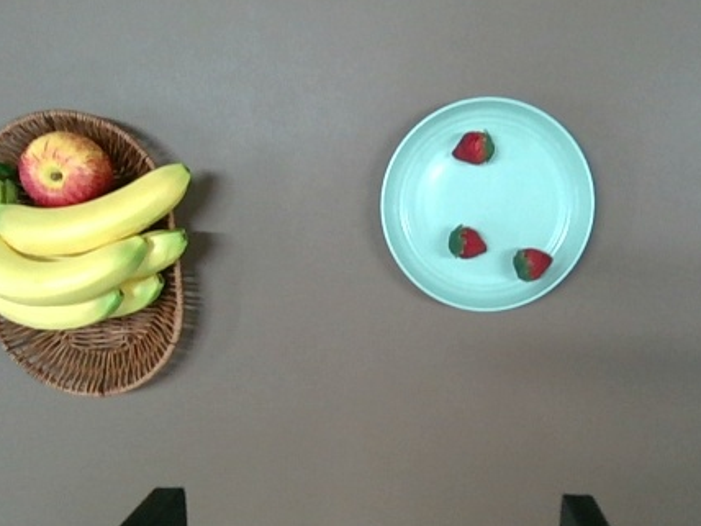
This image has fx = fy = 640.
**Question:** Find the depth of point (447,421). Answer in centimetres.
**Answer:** Around 64.7 cm.

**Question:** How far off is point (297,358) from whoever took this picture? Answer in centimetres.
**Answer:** Around 66.1 cm.

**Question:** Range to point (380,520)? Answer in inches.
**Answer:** Around 26.5 in.

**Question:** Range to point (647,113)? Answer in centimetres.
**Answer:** Around 57.6 cm.

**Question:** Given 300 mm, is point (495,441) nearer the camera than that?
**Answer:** No.

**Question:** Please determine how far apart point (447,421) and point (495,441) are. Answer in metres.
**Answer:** Around 0.054 m.

